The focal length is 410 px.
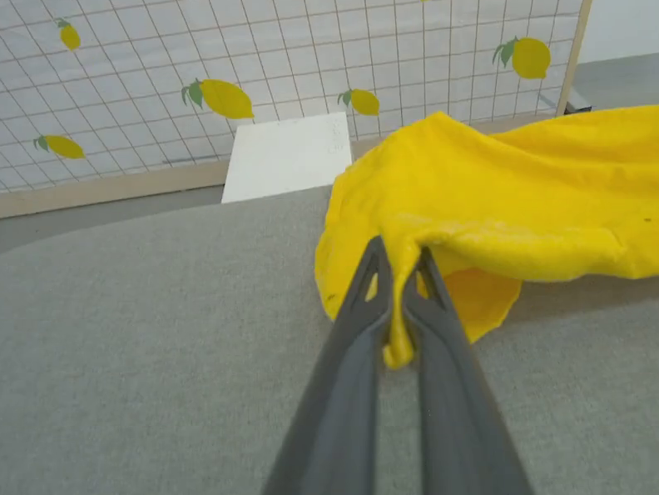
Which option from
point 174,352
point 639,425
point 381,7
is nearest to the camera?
point 639,425

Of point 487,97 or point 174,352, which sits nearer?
point 174,352

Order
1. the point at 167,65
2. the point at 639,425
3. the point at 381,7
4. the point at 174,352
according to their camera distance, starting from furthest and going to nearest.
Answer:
the point at 167,65, the point at 381,7, the point at 174,352, the point at 639,425

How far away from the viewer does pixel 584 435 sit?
178mm

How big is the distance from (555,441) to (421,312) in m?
0.152

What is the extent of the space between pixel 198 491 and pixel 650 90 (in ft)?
4.345

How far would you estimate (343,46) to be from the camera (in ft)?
2.296

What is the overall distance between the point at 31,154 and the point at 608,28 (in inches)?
51.06

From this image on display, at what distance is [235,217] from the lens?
33.6cm

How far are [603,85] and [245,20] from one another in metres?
0.911

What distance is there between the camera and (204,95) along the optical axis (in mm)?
769

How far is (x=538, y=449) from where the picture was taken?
0.589 ft

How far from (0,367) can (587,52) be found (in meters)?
1.175

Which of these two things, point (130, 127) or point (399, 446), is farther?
point (130, 127)

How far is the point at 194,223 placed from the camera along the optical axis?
0.341 m

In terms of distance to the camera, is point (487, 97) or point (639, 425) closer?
point (639, 425)

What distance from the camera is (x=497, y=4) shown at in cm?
64.4

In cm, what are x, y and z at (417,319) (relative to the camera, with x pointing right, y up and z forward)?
(1.8, -1.4, 8.1)

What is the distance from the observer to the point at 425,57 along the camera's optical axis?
718mm

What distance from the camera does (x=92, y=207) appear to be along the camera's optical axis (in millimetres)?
966

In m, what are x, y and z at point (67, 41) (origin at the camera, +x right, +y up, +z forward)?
(-0.428, 0.338, 0.683)

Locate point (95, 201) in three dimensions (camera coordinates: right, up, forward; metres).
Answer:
(-0.519, 0.106, 0.961)

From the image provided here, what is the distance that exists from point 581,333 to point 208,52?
0.718 metres
